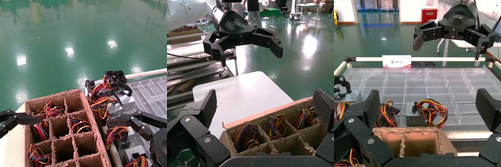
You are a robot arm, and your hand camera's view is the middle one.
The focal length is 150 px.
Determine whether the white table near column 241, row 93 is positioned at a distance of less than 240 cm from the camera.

Yes.

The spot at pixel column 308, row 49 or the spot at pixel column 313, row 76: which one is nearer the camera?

The spot at pixel column 313, row 76.

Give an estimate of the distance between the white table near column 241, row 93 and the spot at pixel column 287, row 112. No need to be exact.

Roughly 54 cm.

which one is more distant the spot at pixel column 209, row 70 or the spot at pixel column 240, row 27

The spot at pixel column 209, row 70.

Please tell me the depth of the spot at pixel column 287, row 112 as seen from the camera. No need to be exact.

Roughly 52 cm.

